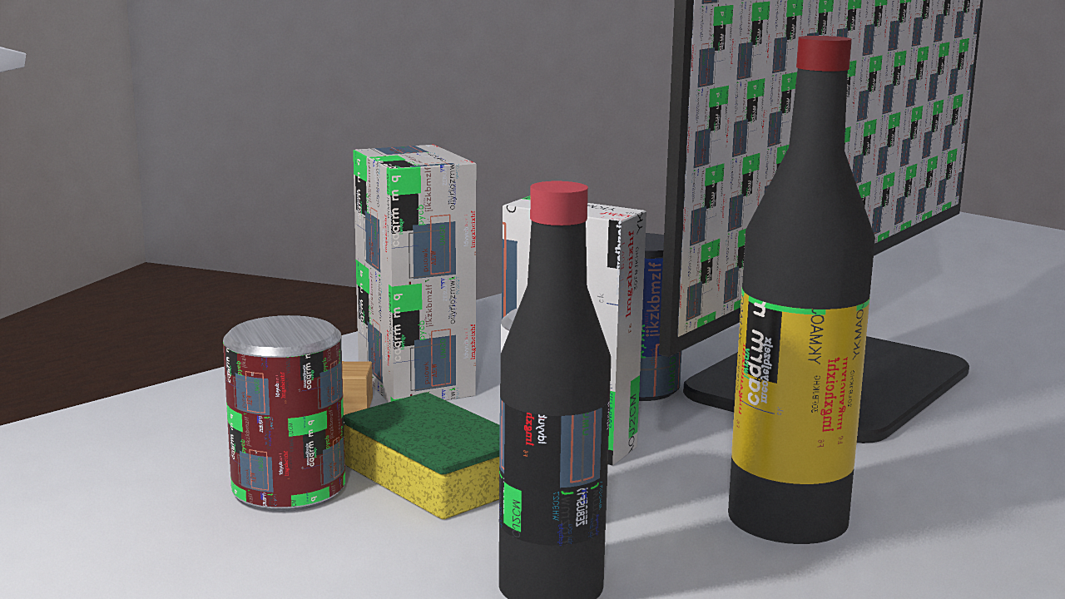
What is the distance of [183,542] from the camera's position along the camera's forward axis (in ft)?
2.591

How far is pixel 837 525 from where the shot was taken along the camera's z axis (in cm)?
80.5

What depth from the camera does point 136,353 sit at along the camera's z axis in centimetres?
356.8

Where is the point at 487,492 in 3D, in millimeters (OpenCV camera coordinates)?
(-29, 124, 841)

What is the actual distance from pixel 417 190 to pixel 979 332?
0.567m

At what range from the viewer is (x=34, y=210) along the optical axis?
3.936 meters

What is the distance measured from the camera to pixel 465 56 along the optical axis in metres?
3.885

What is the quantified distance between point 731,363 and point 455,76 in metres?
2.942

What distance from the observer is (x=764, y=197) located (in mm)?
776

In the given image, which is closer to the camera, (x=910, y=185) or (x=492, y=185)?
(x=910, y=185)

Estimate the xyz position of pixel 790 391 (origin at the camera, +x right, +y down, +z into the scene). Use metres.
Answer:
(0.152, 0.054, 0.772)

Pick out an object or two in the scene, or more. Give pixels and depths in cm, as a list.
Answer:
- bottle [554, 414]: 68.5 cm
- can [284, 412]: 80.8 cm

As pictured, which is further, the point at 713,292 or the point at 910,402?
the point at 910,402

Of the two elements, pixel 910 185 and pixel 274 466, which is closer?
pixel 274 466

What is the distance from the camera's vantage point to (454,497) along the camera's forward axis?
2.700 feet

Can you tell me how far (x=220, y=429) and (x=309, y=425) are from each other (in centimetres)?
17.0

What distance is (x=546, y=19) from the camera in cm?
377.0

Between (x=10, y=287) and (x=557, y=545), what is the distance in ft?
11.601
